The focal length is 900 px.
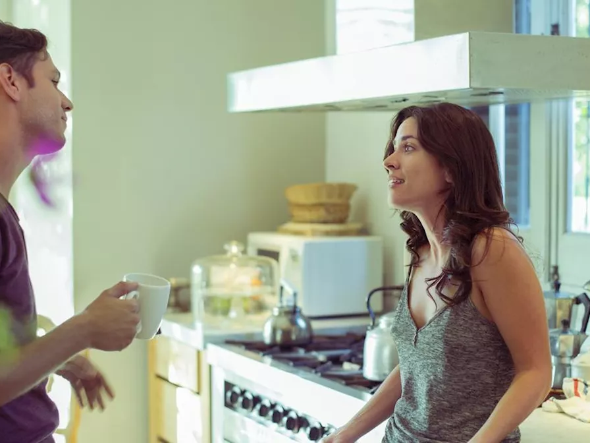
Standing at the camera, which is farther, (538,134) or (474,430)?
(538,134)

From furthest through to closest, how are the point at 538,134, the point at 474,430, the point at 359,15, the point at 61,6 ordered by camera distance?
the point at 61,6 > the point at 538,134 > the point at 359,15 > the point at 474,430

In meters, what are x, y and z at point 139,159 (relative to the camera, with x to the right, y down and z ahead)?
(-0.65, -0.26, 3.76)

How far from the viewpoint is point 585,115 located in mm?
2829

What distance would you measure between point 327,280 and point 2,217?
2.34 metres

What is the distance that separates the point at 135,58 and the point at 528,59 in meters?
2.13

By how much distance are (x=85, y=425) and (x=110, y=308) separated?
2531mm

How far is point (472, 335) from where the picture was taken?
5.30 feet

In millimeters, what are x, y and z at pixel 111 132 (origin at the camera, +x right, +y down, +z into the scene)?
(-753, -364, 3694)

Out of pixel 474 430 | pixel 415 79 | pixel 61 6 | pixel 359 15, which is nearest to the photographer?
pixel 474 430

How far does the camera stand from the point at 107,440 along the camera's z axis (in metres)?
3.68

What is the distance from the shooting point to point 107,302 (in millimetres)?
1307

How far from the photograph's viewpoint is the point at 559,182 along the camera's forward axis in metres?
2.95

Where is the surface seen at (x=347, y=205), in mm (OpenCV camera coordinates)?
(215, -66, 3717)

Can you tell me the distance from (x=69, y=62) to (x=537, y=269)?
226 centimetres

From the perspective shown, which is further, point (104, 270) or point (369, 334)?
point (104, 270)

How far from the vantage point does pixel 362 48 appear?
2.51 meters

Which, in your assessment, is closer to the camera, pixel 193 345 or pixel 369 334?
pixel 369 334

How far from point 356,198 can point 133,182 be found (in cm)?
95

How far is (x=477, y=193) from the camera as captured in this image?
1654 millimetres

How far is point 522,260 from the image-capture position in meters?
1.58

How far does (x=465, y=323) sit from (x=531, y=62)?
67 cm

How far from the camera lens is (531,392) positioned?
1533 mm
